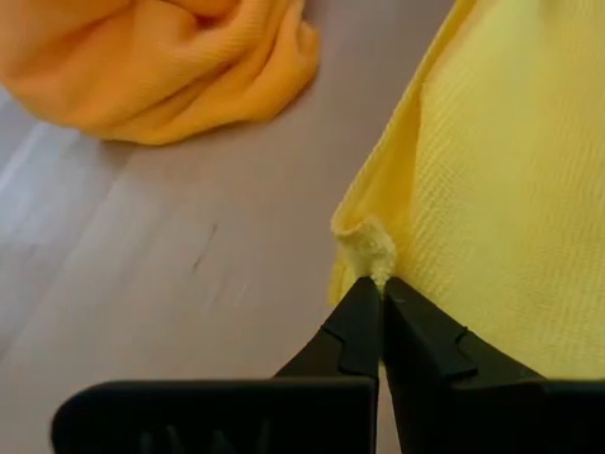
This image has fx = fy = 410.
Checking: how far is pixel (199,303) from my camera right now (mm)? roughly 169 millimeters
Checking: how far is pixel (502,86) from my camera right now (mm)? roughly 133 millimeters
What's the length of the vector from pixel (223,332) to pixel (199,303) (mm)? roughly 17 millimeters
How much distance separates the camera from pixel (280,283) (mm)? roughly 159 millimeters
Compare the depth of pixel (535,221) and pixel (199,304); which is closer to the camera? pixel (535,221)
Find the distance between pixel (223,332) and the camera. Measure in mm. roughly 159 millimeters
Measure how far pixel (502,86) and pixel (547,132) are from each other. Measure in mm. roughly 22 millimeters
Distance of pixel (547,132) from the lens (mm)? roughly 134 millimeters
